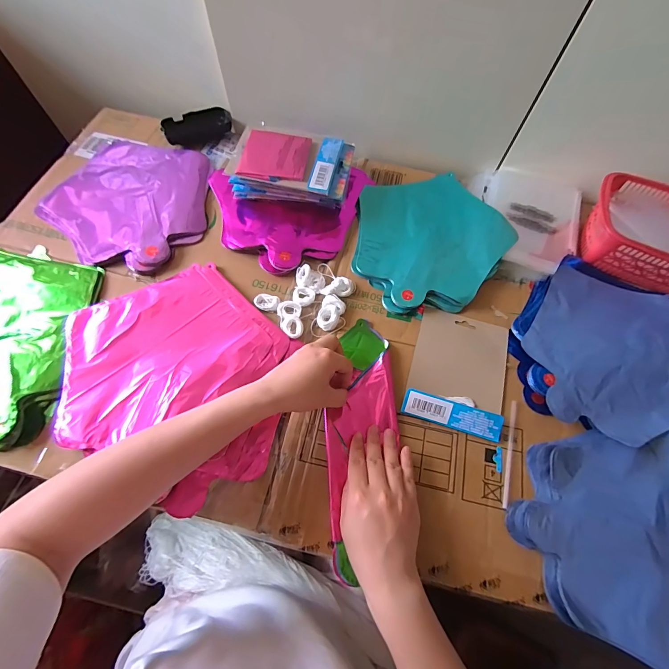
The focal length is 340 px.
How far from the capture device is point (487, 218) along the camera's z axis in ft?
1.708

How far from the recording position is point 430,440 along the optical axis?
0.394 m

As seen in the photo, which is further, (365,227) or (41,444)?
(365,227)

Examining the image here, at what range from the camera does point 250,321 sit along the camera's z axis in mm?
431

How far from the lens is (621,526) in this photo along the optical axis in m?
0.357

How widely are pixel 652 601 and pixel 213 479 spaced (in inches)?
18.10

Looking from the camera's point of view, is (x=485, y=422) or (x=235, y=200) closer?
(x=485, y=422)

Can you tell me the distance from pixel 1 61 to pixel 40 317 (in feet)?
2.458

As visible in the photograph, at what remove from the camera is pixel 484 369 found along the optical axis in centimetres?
43.1

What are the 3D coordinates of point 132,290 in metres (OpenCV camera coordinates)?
(-0.267, -0.058, 0.451)

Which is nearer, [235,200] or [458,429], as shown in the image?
[458,429]

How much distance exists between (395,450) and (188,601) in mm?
340

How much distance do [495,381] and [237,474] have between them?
32.5cm

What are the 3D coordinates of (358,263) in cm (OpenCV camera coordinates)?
(3.4, -10.2, 48.7)

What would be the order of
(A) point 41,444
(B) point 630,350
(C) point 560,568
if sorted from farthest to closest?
1. (B) point 630,350
2. (A) point 41,444
3. (C) point 560,568

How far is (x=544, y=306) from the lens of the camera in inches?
18.12

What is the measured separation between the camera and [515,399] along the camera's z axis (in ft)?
1.356

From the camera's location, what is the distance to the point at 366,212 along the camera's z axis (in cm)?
52.7

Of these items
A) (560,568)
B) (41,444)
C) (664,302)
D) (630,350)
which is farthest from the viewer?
(664,302)

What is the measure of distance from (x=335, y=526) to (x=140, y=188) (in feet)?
1.806

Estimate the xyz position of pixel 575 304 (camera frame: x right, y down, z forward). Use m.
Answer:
(0.330, -0.041, 0.466)

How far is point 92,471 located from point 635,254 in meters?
0.656

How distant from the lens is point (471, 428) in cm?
39.3
